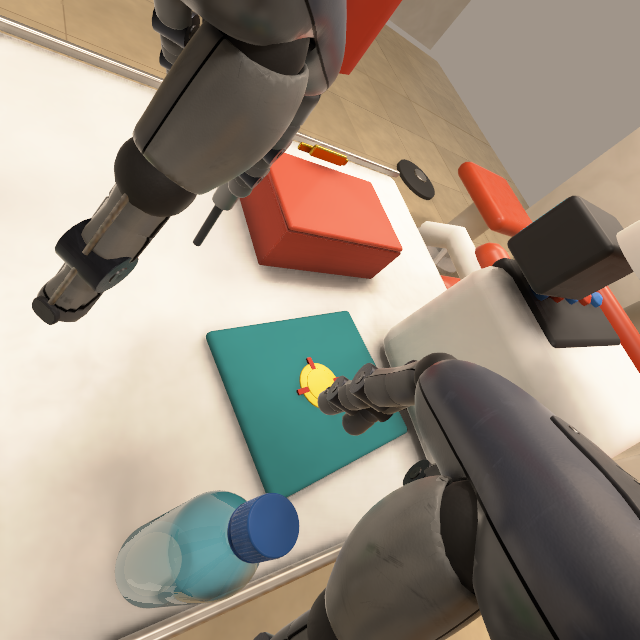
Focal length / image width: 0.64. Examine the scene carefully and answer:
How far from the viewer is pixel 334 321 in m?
0.549

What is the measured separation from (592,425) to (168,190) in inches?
17.41

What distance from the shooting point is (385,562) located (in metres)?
0.090

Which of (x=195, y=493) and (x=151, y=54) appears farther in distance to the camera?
(x=151, y=54)

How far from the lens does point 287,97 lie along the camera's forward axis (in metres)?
0.103

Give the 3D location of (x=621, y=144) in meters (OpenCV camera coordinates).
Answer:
(2.392, -1.392, 3.327)

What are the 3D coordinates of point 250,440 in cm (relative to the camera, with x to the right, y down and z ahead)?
(-6.6, 11.4, 39.7)

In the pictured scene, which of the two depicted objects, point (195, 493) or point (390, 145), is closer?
point (195, 493)

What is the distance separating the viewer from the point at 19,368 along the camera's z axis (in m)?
0.324

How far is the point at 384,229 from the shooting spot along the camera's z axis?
0.613 metres

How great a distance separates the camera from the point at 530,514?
0.075 meters

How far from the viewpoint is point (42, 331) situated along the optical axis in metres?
0.347

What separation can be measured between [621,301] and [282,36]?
4.000m

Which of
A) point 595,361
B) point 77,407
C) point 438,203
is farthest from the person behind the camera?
point 438,203

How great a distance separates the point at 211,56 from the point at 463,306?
434 mm

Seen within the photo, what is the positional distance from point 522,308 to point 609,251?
9.9cm

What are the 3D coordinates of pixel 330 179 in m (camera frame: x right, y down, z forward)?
(0.015, -0.200, 0.596)

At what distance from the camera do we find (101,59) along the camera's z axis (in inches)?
21.05

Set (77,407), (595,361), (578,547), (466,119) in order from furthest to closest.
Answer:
(466,119), (595,361), (77,407), (578,547)

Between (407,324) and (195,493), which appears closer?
(195,493)

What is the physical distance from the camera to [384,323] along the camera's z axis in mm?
632

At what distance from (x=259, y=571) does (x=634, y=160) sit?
13.437 ft

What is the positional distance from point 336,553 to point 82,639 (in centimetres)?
20.4
